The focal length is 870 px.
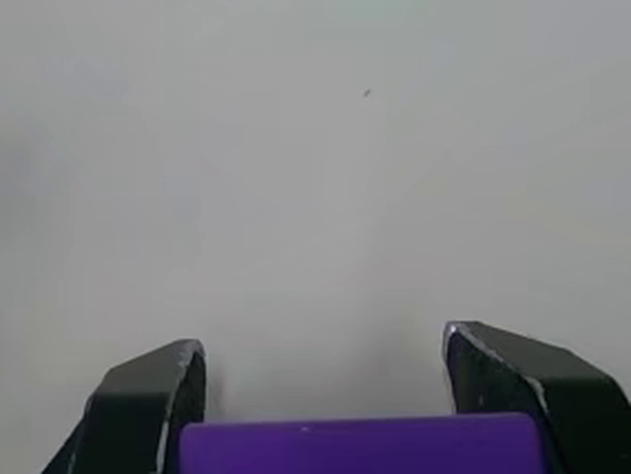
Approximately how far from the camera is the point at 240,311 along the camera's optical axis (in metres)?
0.115

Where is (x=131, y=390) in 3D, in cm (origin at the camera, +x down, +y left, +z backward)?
(1.4, 1.7, -7.7)

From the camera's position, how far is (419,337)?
0.112m

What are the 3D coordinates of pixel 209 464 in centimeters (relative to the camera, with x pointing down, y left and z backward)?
(1.9, 0.9, -7.1)

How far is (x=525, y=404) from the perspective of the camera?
3.08 inches

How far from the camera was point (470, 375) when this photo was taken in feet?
0.316

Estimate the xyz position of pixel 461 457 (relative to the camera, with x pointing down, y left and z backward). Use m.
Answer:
(0.018, -0.012, -0.071)

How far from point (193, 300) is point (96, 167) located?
0.032m

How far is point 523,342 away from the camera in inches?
3.64

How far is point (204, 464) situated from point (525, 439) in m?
0.027

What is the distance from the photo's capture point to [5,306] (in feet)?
0.387

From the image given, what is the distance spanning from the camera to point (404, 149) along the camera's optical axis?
134 mm

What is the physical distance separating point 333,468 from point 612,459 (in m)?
0.022

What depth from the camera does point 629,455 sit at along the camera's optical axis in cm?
6.9

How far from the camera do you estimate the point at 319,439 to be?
72 millimetres
